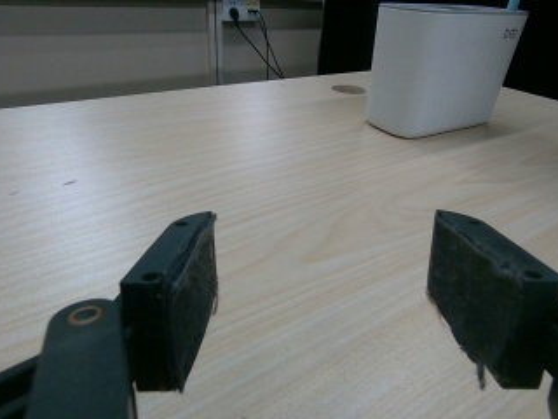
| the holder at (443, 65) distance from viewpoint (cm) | 32.5 |
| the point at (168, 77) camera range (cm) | 154.7 |
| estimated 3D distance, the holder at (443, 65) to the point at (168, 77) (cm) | 141.7 |
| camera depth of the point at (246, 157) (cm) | 31.0 |
